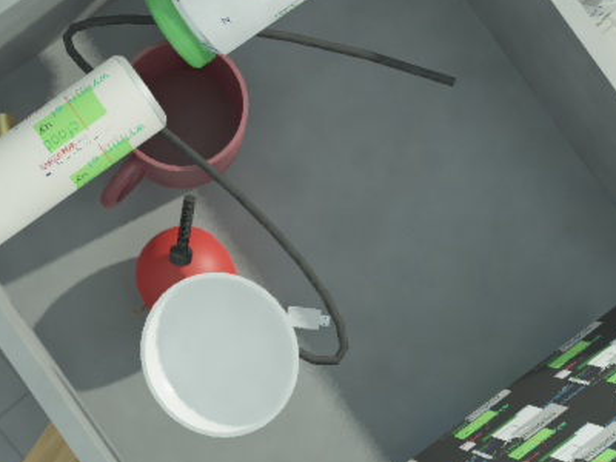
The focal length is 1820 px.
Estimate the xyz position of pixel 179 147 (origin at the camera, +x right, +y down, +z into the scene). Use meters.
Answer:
(-0.080, -0.052, 1.137)

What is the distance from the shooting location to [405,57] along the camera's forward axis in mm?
1262

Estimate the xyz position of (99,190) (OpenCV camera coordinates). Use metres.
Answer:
(-0.142, -0.028, 1.240)

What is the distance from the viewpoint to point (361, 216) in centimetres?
125.1

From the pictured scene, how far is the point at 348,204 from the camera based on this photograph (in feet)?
4.10

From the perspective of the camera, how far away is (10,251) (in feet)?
4.04

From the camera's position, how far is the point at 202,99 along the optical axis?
4.089ft

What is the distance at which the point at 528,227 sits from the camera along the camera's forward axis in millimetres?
1258

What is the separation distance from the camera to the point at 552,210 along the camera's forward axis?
1.26m

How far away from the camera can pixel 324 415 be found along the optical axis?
1.24 metres

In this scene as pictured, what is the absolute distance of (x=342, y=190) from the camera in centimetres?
125.1

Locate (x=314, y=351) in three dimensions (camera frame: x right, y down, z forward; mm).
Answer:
(5, 82, 1241)
